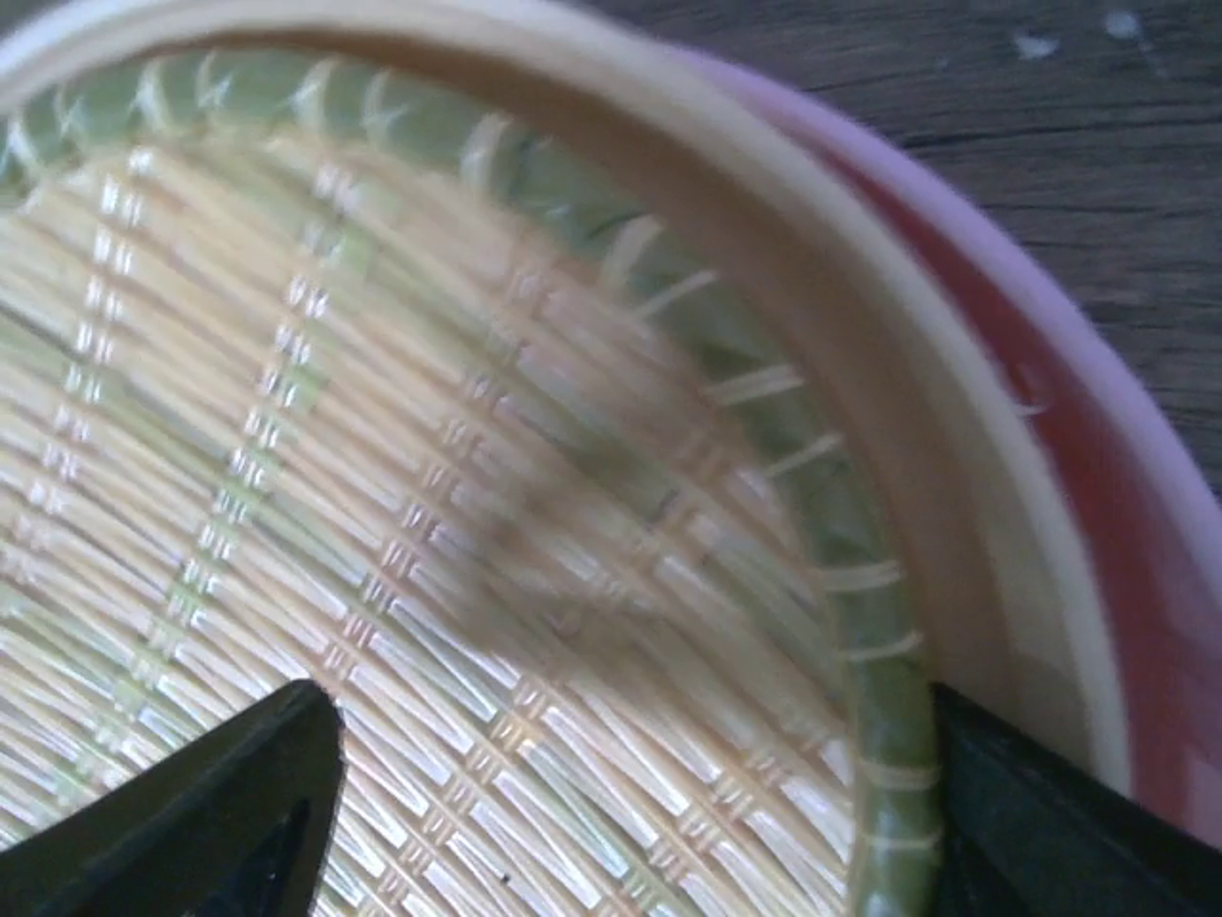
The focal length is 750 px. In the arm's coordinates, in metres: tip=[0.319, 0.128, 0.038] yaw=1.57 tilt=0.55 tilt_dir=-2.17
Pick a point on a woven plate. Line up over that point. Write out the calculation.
Woven plate: pixel (388, 411)
Going straight down, the gripper lands at: (625, 721)
Gap right in the image ≈ -0.035 m
Gap up in the image ≈ 0.040 m
Image right, in the arm's axes = (cos(yaw), sin(yaw)) = (cos(1.57), sin(1.57)) = (0.001, 1.000)
Image up, in the arm's axes = (-sin(yaw), cos(yaw)) = (-1.000, 0.001)
Move = gap right * image right + gap up * image up = -0.035 * (0.001, 1.000) + 0.040 * (-1.000, 0.001) = (-0.040, -0.035) m
Goal = tip + move = (0.319, 0.128) + (-0.040, -0.035) = (0.279, 0.093) m
Length of the move = sqrt((-0.040)^2 + (-0.035)^2) = 0.053 m
Lined up before moving (within 0.02 m)? 0.053 >= 0.02, so no
